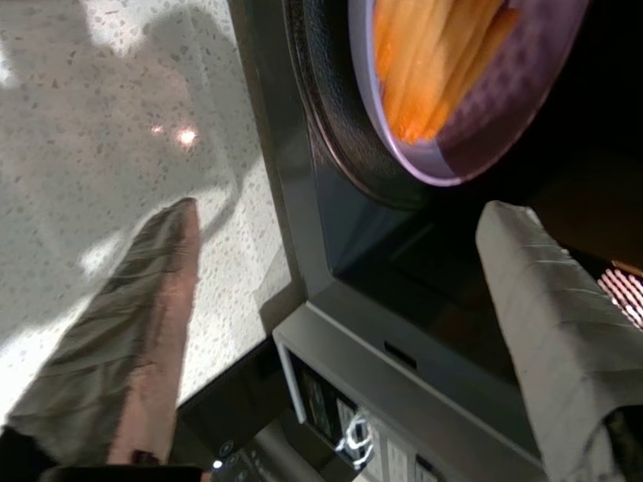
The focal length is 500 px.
The 3D distance between the spot at pixel (79, 128) and the spot at pixel (381, 371) comes to 8 inches.
The spot at pixel (420, 386) has a depth from the camera of 11 inches.
Of the spot at pixel (398, 10) and the spot at pixel (404, 278), the one nearer the lens is the spot at pixel (398, 10).
In this image, the depth of the spot at pixel (381, 371) is roughly 11 inches.
The spot at pixel (413, 398) sits 11 inches from the camera.
Depth comparison of the spot at pixel (79, 128) and the spot at pixel (491, 122): the farther is the spot at pixel (491, 122).
As the crow flies, the spot at pixel (491, 122) to the spot at pixel (398, 10) is 4 inches.
